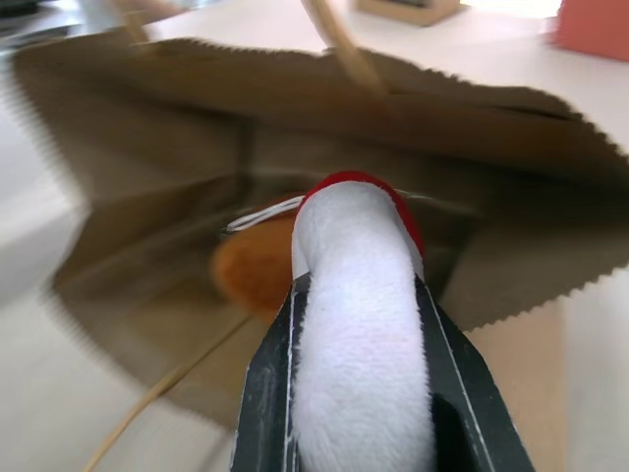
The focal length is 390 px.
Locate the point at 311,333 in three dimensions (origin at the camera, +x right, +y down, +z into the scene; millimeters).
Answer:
(0, 16, 61)

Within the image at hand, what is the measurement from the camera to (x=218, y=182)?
0.667 feet

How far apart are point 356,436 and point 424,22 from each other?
0.59m

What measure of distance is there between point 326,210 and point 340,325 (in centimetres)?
3.3

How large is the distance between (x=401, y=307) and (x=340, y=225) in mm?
23

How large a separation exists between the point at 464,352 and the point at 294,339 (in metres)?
0.03

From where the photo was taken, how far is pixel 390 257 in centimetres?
6.8

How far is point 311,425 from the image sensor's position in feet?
0.17

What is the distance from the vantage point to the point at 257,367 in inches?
2.46

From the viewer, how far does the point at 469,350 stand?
0.208 ft

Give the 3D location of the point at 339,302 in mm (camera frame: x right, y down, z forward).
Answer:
(5, 11, 62)

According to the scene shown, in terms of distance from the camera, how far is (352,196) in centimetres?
8.9

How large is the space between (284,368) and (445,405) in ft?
0.08

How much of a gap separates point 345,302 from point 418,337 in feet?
0.04

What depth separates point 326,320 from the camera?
0.06m

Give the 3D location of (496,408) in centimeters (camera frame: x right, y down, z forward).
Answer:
(2.8, 2.6, 5.7)

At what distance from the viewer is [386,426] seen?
0.05 m

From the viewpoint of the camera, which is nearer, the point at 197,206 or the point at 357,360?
the point at 357,360

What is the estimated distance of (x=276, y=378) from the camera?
2.37 inches

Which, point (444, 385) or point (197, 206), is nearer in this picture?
point (444, 385)

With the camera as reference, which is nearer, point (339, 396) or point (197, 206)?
point (339, 396)
